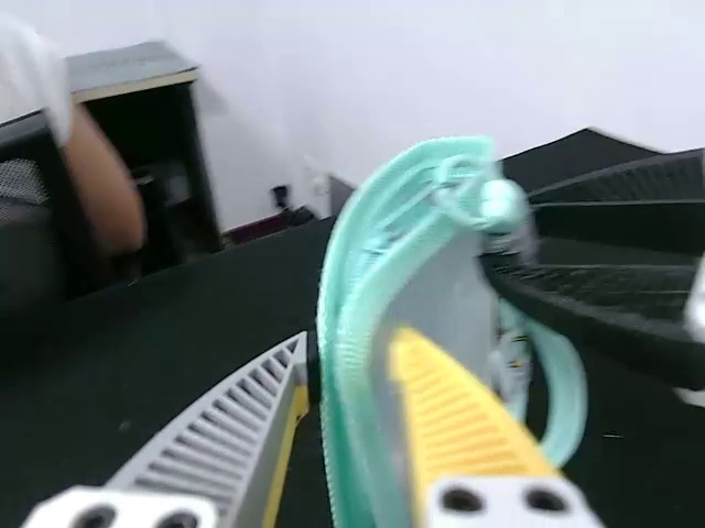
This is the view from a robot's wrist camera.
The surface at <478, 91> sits 99.6 cm from the camera.
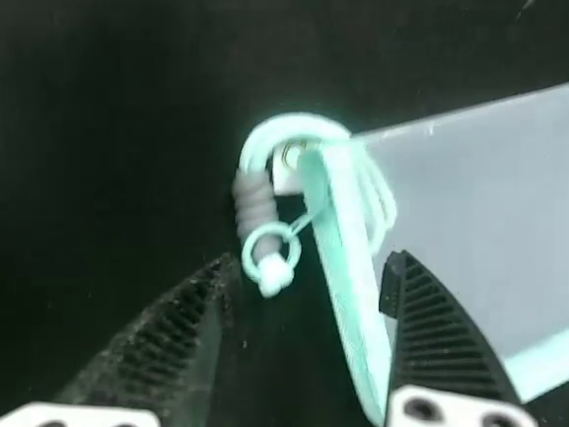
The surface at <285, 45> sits 20.4 cm from the camera.
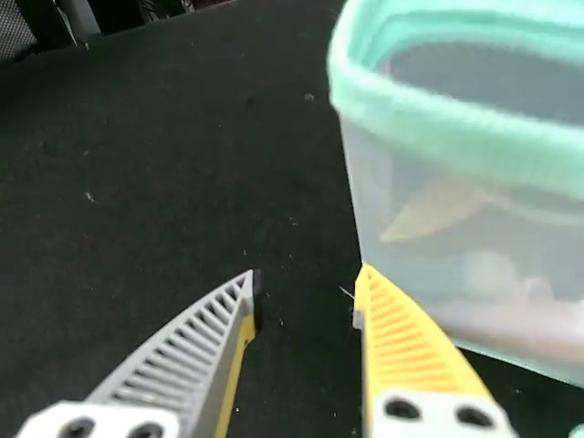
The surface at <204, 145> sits 33.0 cm from the camera.
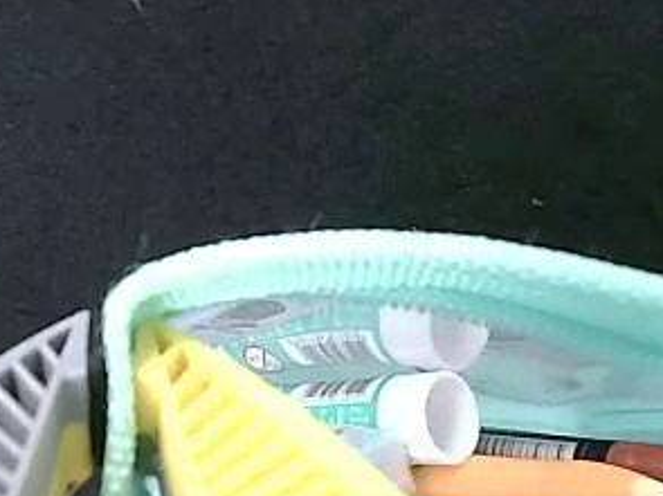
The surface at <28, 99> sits 28.5 cm from the camera.
